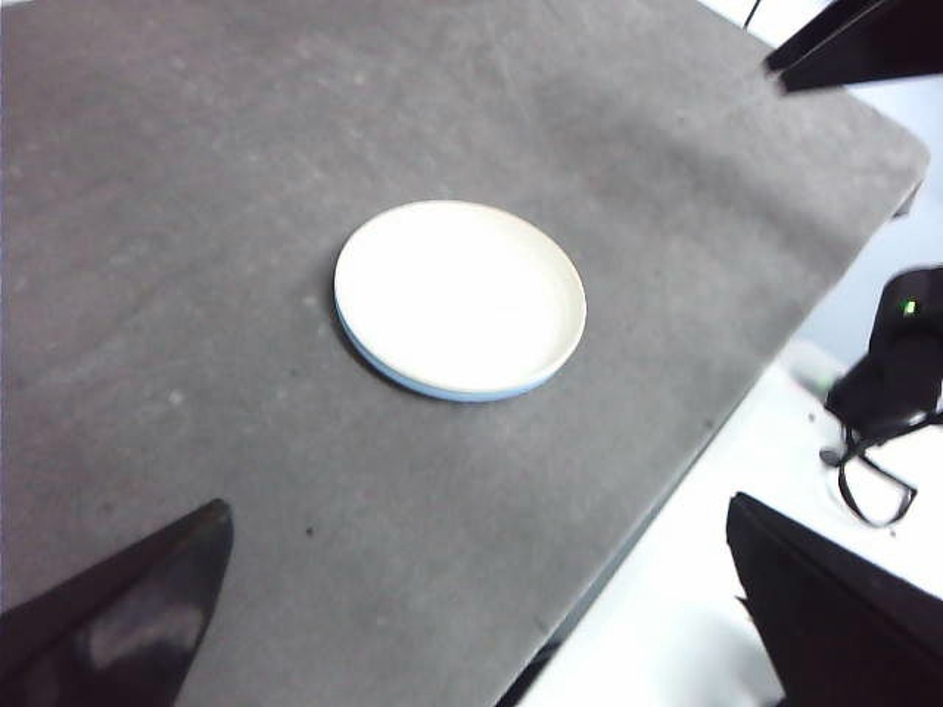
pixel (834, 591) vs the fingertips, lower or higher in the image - lower
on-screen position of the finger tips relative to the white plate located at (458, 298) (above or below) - below
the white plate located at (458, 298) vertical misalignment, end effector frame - down by 81 mm
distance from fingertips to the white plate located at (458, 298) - 444 mm
